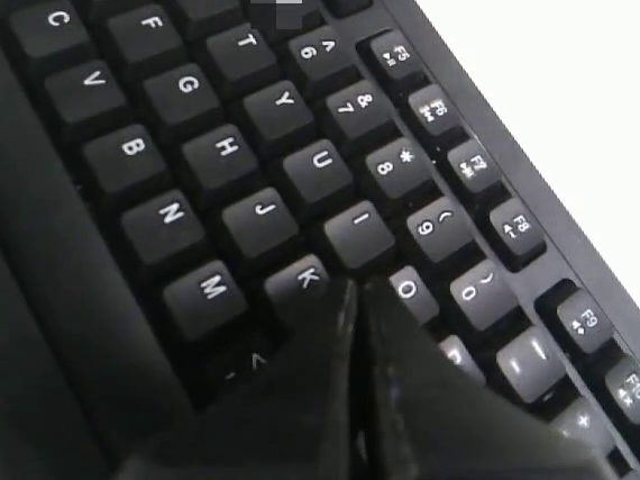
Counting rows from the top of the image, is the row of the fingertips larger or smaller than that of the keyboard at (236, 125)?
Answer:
larger
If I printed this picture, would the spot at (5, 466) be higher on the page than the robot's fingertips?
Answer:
no
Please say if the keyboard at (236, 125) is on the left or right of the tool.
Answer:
left
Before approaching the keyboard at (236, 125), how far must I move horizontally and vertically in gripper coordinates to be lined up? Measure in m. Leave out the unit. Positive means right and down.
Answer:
-0.030, -0.040
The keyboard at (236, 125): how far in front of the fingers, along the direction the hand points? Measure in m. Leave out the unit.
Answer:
0.036
